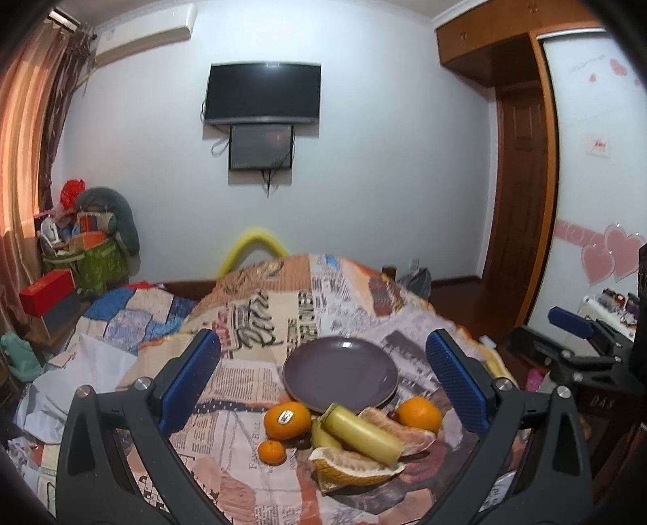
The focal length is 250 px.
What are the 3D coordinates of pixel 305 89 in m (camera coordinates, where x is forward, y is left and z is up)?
(1.317, 0.123, 1.098)

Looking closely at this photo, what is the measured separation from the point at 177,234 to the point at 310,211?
93.4 cm

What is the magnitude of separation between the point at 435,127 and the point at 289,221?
4.629 ft

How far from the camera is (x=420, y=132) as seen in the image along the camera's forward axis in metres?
1.659

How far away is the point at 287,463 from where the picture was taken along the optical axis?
22.6cm

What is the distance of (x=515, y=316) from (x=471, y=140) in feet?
5.345

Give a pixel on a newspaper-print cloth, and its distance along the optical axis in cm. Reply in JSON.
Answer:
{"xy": [259, 323], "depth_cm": 59.0}

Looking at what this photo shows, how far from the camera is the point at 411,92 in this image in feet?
5.024

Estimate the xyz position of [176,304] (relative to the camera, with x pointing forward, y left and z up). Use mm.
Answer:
(921, 635, -186)

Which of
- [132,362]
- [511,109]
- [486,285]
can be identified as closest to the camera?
[132,362]

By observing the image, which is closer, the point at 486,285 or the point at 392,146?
the point at 392,146

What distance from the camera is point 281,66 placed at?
4.019 feet

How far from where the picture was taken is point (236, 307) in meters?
0.667

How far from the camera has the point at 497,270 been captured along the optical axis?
78.05 inches

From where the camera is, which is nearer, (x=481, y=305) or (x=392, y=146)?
(x=392, y=146)

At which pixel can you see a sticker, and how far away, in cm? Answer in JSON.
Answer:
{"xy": [285, 416], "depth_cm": 25.5}

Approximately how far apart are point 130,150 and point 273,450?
1863 millimetres

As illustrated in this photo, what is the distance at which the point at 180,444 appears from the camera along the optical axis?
8.68 inches

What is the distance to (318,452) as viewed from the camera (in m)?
0.207
